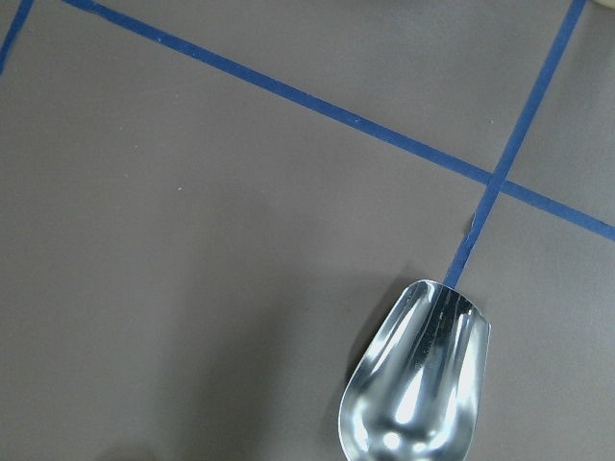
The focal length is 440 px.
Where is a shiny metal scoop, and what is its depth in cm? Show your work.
Position in the image: (408, 408)
Opposite edges: (357, 365), (481, 386)
Size in the image = sqrt((481 - 357)^2 + (386 - 365)^2) = 126 px
True size: about 9.4 cm
Depth = focal length * true size / size in the image = 440 * 9.4 / 126 = 32.8 cm
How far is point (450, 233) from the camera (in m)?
0.346
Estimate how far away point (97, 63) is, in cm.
35.3
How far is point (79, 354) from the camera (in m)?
0.357
